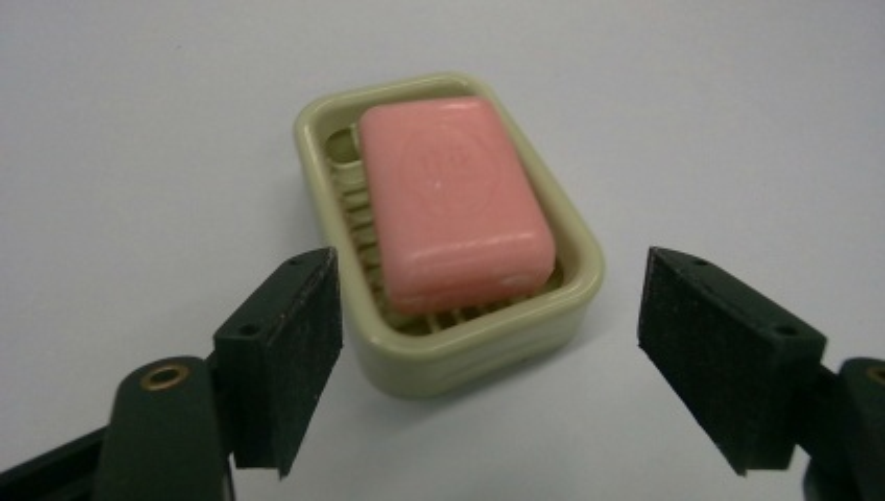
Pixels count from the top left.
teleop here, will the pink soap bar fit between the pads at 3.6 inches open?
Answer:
Yes.
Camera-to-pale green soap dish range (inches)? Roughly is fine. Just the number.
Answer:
5
